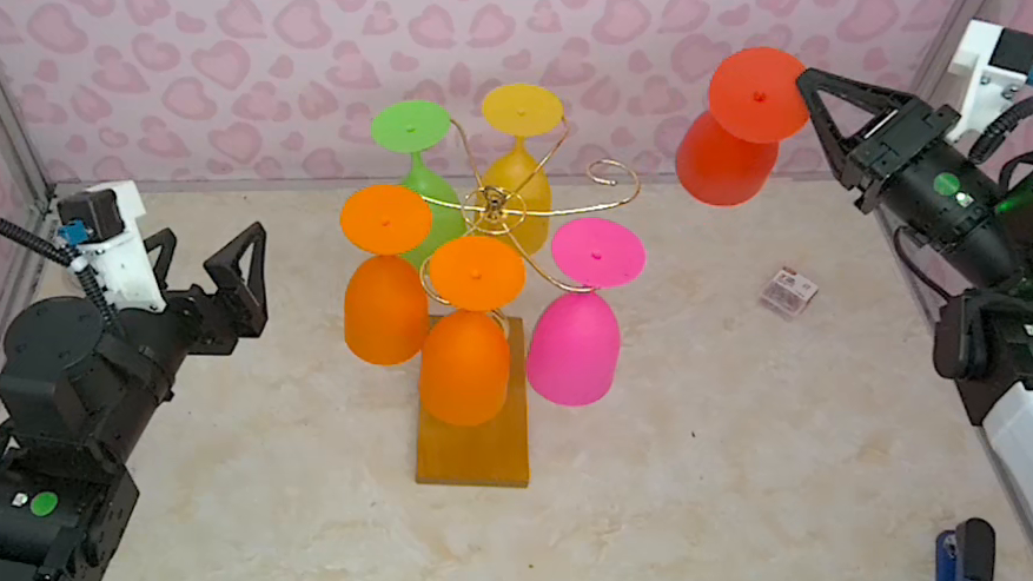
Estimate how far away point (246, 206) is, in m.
1.215
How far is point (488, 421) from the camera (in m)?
0.790
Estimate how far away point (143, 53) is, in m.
1.104
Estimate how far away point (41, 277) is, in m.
1.148
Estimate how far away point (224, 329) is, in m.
0.636
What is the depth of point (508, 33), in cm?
108.5
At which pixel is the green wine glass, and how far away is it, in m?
(416, 127), 0.823 m
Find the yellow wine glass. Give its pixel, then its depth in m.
(512, 191), 0.787 m
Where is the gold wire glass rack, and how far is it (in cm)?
(447, 455), 94.7 cm
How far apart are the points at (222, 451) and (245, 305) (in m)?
0.404
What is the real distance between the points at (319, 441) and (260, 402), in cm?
8.8
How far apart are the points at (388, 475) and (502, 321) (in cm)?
22.0
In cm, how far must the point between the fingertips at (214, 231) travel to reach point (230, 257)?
9.0
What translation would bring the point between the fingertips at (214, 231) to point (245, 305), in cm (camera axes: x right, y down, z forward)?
3.9, 5.5, -7.5
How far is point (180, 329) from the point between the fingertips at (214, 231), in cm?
10.9
